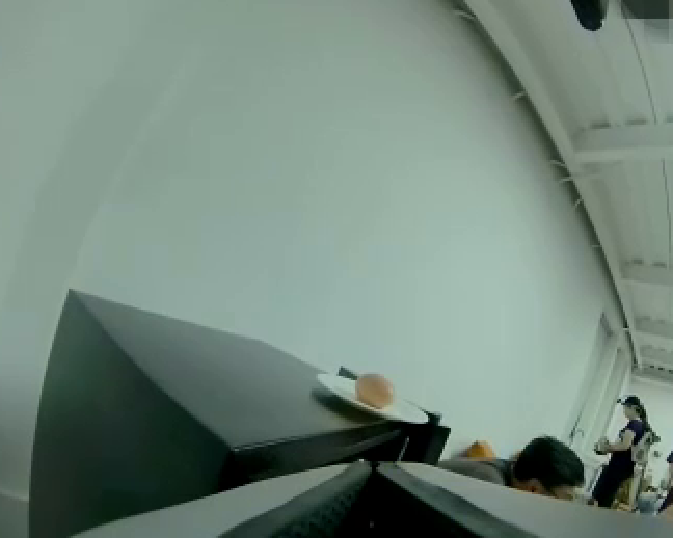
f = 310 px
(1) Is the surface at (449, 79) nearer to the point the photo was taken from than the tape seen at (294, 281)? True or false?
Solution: No tape in view, so I can't say.
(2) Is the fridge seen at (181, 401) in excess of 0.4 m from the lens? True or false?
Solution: False.
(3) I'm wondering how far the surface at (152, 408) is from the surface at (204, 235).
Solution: Approx. 0.679 m.
